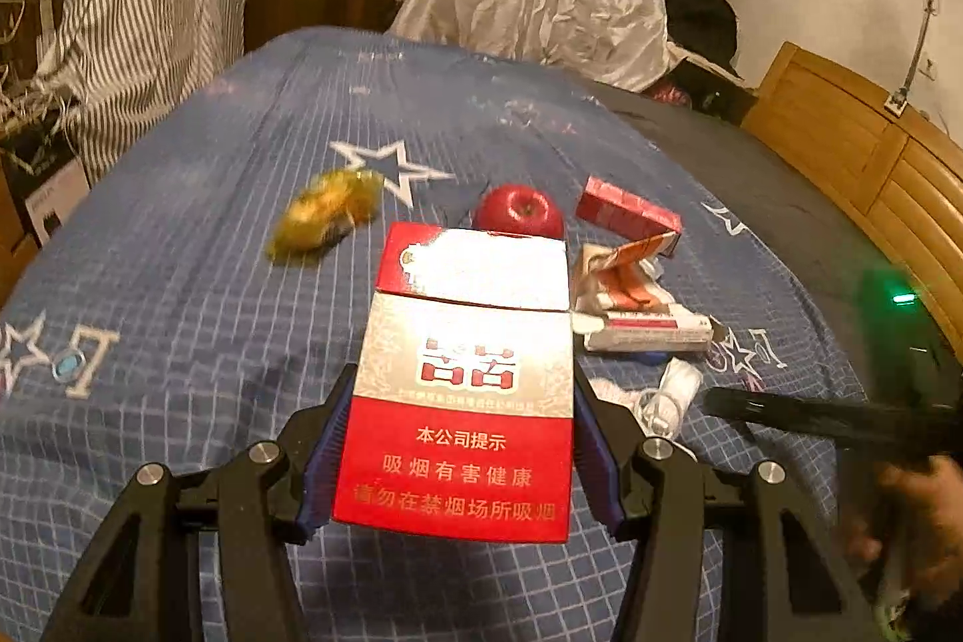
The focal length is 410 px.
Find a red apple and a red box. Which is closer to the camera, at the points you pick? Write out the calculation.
Red apple: at (519, 212), depth ≈ 32.5 cm
Red box: at (629, 212), depth ≈ 43.8 cm
Depths: 32.5 < 43.8
Closer: red apple
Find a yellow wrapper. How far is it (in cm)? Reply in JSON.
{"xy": [322, 220], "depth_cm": 28.7}
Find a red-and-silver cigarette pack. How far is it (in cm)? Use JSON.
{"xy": [465, 386], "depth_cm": 9.9}
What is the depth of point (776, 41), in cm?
121.0
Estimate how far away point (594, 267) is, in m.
0.30
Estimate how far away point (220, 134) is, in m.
0.41
